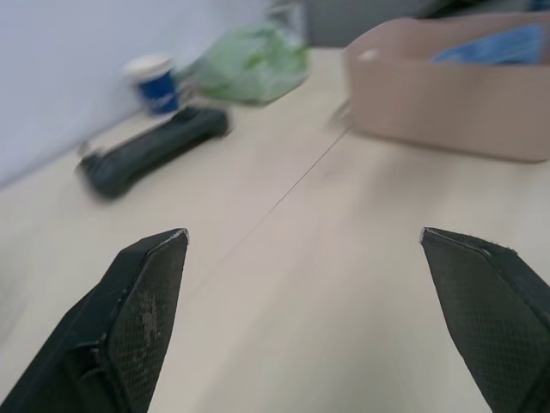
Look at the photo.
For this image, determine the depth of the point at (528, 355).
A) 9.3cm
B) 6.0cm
B
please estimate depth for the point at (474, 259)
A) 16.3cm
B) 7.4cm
B
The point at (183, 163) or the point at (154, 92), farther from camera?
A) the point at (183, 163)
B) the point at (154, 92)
B
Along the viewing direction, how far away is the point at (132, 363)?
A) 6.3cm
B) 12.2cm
A
